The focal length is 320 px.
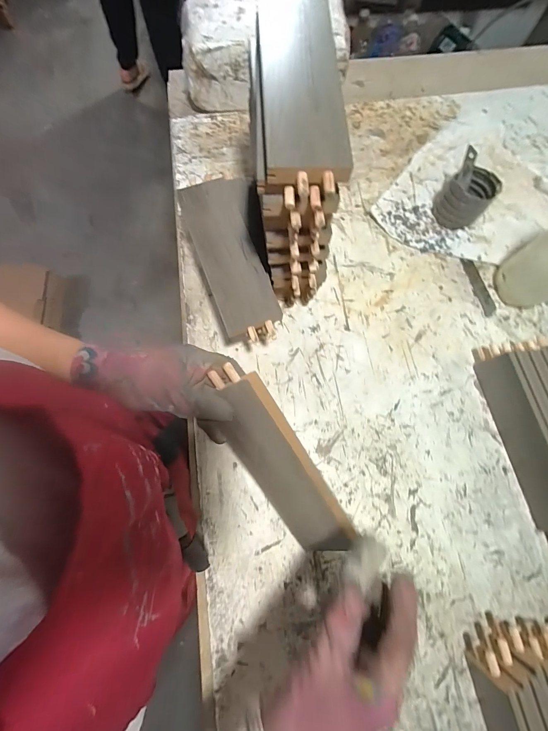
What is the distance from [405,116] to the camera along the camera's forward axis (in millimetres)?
540

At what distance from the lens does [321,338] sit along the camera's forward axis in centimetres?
43.2

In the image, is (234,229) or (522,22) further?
(522,22)

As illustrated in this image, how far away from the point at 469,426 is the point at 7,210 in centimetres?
245.3

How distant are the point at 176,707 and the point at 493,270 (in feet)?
4.61

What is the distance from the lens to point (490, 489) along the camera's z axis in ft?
1.26

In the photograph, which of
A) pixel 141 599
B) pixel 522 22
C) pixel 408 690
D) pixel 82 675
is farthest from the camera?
pixel 522 22

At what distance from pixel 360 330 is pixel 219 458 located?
249 millimetres

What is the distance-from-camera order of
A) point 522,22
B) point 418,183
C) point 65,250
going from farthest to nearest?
1. point 65,250
2. point 522,22
3. point 418,183

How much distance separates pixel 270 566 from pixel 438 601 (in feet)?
0.62

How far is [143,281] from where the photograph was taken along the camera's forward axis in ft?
5.64

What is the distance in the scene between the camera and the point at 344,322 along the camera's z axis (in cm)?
43.9

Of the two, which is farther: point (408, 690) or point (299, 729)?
point (408, 690)

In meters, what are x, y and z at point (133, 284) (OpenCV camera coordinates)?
(-0.756, -0.433, 1.717)

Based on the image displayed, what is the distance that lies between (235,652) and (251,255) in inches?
17.05

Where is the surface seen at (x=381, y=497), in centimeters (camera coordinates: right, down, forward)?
(12.8, 15.7, 38.0)

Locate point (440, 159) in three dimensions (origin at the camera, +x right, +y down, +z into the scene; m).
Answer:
(0.263, -0.326, 0.505)

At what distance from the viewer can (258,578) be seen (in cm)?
35.3

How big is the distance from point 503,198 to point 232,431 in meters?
0.55

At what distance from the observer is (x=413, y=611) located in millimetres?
231

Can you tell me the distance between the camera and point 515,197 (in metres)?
0.49

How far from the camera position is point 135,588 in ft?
0.60

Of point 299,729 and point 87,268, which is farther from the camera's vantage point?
point 87,268
